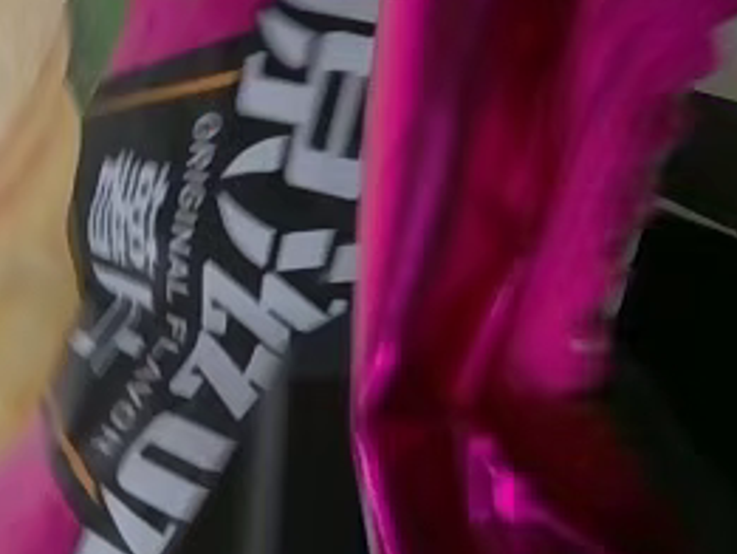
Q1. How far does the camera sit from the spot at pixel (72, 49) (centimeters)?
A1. 13.5 cm

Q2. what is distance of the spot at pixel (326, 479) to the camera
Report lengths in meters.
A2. 0.066 m

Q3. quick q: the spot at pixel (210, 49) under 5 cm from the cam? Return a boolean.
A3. false

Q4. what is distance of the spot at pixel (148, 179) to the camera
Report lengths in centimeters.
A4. 11.9 cm

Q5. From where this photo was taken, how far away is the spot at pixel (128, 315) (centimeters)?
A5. 12.1 cm

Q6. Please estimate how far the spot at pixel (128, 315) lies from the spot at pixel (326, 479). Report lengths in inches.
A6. 2.4 in

